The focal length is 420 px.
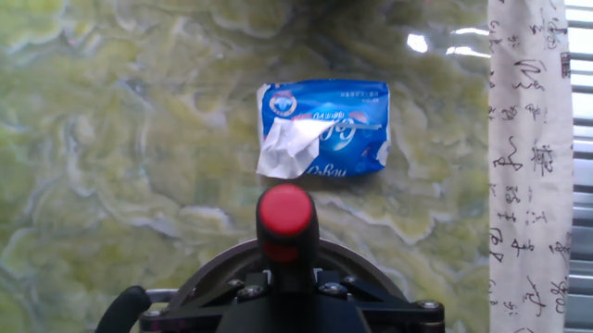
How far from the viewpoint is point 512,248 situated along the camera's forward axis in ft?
1.579

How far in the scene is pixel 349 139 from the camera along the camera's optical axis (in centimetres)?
44.8

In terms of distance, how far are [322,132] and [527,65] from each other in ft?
0.815

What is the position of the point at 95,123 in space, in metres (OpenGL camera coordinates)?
(-0.237, 0.046, -0.490)

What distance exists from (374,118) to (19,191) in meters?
0.411

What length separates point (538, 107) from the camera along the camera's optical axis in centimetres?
47.8

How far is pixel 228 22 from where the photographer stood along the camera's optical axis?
0.501m

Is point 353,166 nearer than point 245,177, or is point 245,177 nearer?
point 353,166

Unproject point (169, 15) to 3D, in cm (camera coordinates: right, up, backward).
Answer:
(-15.5, 17.5, -50.0)

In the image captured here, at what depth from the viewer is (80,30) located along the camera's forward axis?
1.626ft

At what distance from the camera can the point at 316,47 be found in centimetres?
50.1

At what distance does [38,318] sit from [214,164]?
0.864ft

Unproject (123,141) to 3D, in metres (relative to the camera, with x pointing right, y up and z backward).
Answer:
(-0.205, 0.024, -0.490)

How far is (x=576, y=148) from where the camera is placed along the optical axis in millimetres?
504

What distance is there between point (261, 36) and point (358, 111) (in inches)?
5.94

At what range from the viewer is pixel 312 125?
1.468 feet

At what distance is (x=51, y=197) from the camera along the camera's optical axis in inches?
19.01

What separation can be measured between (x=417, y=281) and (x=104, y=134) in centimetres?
40.2

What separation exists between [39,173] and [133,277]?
0.162 metres

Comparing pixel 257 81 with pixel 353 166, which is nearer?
pixel 353 166

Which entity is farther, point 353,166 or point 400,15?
point 400,15
